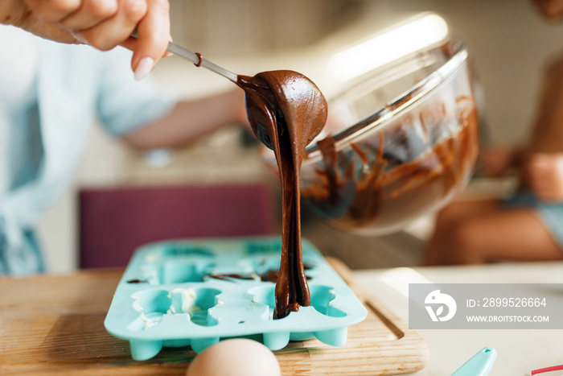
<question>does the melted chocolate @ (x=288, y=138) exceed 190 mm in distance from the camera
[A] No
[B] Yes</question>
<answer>B</answer>
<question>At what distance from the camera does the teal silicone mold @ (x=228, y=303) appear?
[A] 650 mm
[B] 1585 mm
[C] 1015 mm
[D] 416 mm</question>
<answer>D</answer>
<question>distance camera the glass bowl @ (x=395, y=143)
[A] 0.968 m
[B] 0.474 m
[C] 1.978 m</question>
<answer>B</answer>
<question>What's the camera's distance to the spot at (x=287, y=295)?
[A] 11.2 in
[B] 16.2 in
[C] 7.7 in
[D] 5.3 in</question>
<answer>B</answer>
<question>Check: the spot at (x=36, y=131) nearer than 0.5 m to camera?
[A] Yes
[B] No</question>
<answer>B</answer>
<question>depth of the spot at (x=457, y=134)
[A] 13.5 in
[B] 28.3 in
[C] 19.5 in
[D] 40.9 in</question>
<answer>C</answer>
